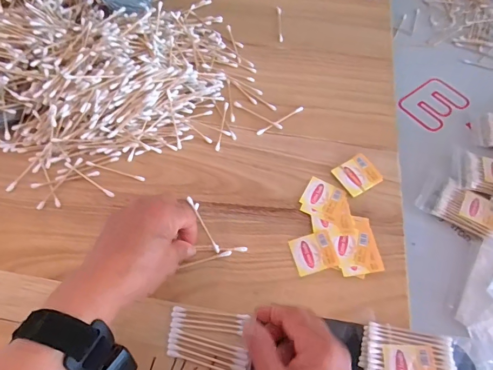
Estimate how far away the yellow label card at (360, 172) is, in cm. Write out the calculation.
Edges: (341, 184), (374, 165)
True size ≈ 4.4 cm
Size in the image = √((374 − 341)² + (184 − 165)²) = 38 px
Focal length ≈ 370 px
Distance from the camera = focal length × true size / size in the image = 370 × 4.4 / 38 = 42.8 cm
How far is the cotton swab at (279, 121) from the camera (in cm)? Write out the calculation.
Edges: (256, 134), (303, 107)
True size ≈ 6.8 cm
Size in the image = √((303 − 256)² + (134 − 107)²) = 54 px
Distance from the camera = focal length × true size / size in the image = 370 × 6.8 / 54 = 46.6 cm
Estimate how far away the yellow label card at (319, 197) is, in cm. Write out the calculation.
Edges: (300, 197), (336, 215)
True size ≈ 4.5 cm
Size in the image = √((336 − 300)² + (215 − 197)²) = 40 px
Distance from the camera = focal length × true size / size in the image = 370 × 4.5 / 40 = 41.6 cm
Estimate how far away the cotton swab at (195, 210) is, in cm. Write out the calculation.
Edges: (188, 196), (219, 251)
True size ≈ 6.7 cm
Size in the image = √((219 − 188)² + (251 − 196)²) = 63 px
Distance from the camera = focal length × true size / size in the image = 370 × 6.7 / 63 = 39.3 cm
